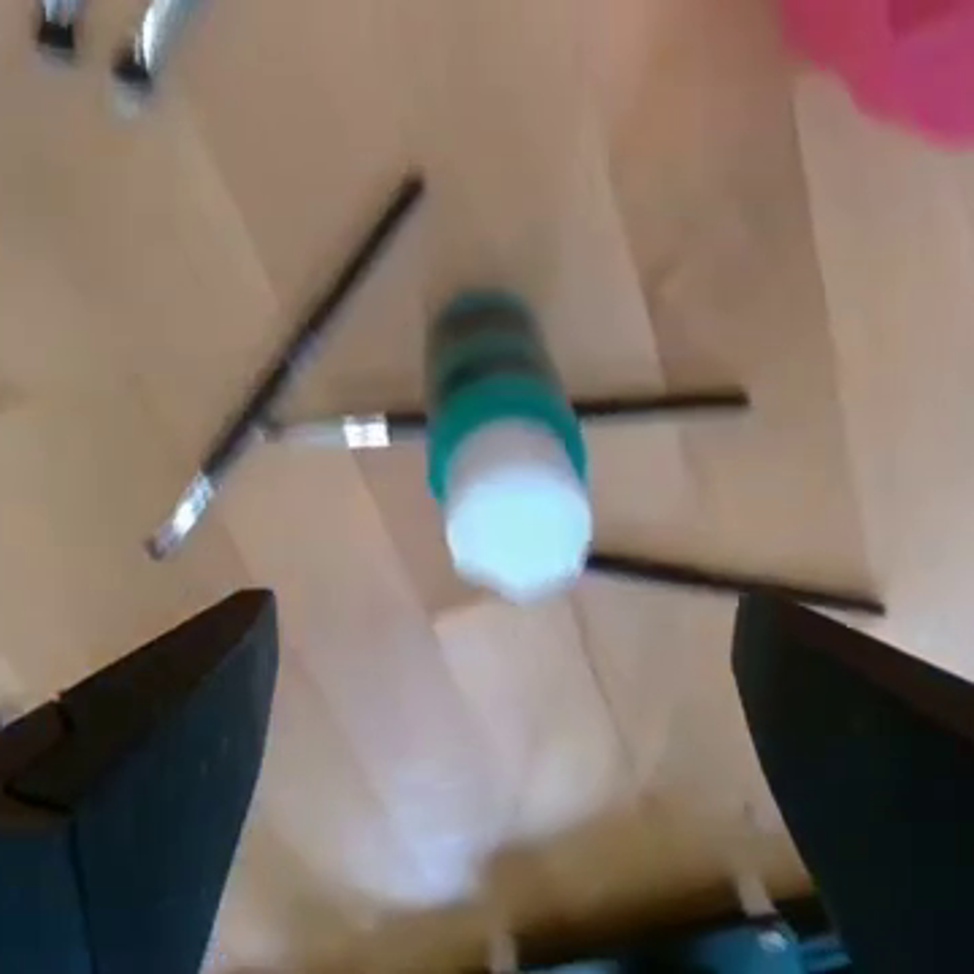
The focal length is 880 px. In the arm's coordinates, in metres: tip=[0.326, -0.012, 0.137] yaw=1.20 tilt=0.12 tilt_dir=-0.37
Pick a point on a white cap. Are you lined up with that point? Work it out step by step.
White cap: at (518, 509)
Going straight down, the gripper lands at: (483, 396)
Gap right in the image: about 0.005 m
Gap up in the image: about -0.012 m
Image right, in the arm's axes = (cos(yaw), sin(yaw)) = (cos(1.20), sin(1.20)) = (0.362, 0.932)
Image up, in the arm's axes = (-sin(yaw), cos(yaw)) = (-0.932, 0.362)
Move = gap right * image right + gap up * image up = 0.005 * (0.362, 0.932) + (-0.012) * (-0.932, 0.362) = (0.013, 0.000) m
Target = tip + move = (0.326, -0.012) + (0.013, 0.000) = (0.339, -0.012) m
Distance to move = sqrt(0.013^2 + 0.000^2) = 0.013 m
Lined up (within 0.02 m)? 0.013 < 0.02, so yes
